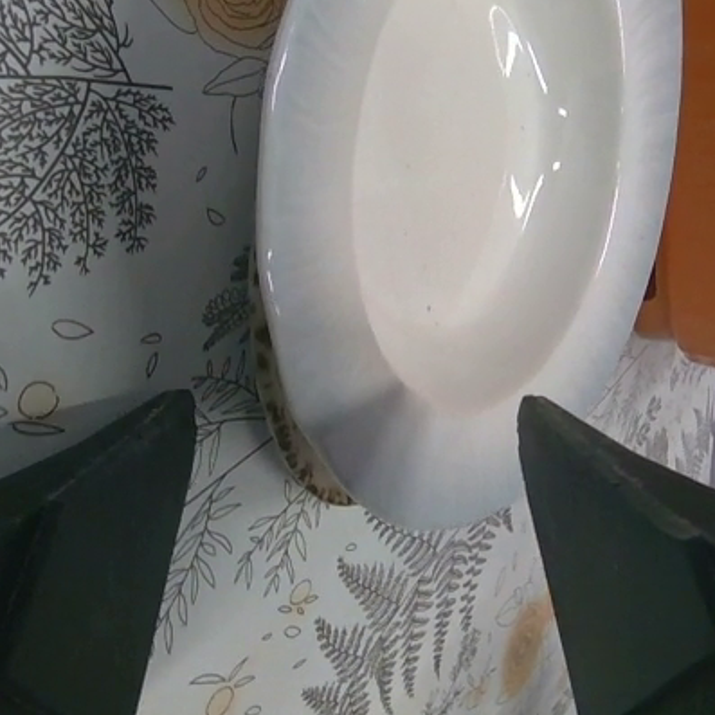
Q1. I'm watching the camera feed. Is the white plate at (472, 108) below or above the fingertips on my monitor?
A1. above

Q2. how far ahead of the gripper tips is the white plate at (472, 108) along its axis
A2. 0.090 meters

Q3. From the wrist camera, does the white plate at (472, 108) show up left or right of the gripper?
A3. right

